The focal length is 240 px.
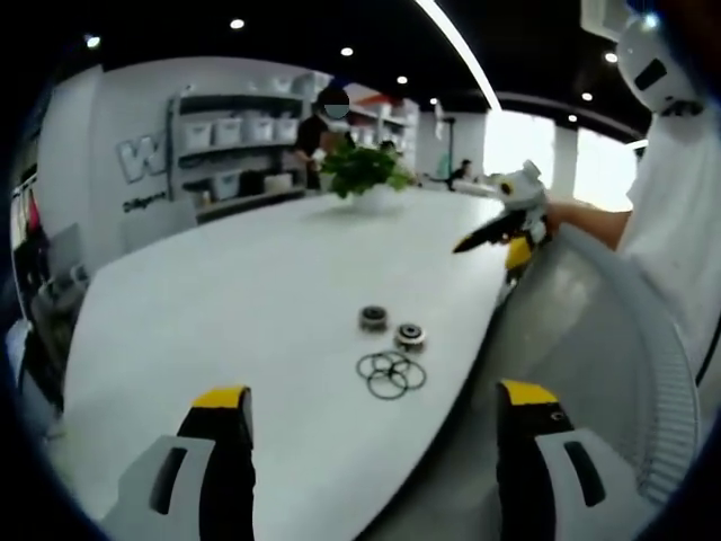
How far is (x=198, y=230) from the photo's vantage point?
2.814ft

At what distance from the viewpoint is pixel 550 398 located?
7.1 cm

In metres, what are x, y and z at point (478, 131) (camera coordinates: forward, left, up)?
(4.052, -2.343, 3.123)

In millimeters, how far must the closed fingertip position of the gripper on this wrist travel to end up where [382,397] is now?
134

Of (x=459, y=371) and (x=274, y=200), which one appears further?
(x=274, y=200)

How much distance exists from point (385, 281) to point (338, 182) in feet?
2.070

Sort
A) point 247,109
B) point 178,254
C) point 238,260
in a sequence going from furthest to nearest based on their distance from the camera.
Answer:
point 247,109 > point 178,254 > point 238,260

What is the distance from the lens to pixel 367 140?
3.309 m

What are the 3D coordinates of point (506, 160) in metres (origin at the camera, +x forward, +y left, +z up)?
(3.919, -2.831, 2.399)

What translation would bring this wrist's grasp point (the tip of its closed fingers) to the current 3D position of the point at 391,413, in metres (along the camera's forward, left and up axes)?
(0.096, -0.019, -0.077)

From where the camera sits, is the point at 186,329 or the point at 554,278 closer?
the point at 554,278

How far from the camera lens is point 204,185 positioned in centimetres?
195.6

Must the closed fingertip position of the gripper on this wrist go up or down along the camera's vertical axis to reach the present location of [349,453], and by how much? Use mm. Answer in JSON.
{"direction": "down", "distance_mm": 98}

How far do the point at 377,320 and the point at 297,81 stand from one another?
3048 millimetres

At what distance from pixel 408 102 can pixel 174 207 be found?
15.753 feet

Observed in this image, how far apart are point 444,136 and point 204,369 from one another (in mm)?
5337

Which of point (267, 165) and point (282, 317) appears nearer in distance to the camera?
point (282, 317)

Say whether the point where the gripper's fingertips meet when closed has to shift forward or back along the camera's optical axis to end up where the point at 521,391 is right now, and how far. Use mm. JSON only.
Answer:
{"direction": "back", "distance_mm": 33}

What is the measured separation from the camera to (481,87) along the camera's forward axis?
2.730m

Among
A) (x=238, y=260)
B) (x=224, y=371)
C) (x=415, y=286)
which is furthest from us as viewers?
(x=238, y=260)

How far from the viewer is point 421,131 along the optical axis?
14.657ft

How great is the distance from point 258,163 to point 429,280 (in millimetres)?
2722

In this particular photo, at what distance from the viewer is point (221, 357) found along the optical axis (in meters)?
0.262

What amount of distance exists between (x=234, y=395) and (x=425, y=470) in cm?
18.8

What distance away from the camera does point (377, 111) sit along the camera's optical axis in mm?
3036

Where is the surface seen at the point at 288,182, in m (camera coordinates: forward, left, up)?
(2.527, 0.925, 1.108)

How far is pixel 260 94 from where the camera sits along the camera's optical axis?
1644 millimetres
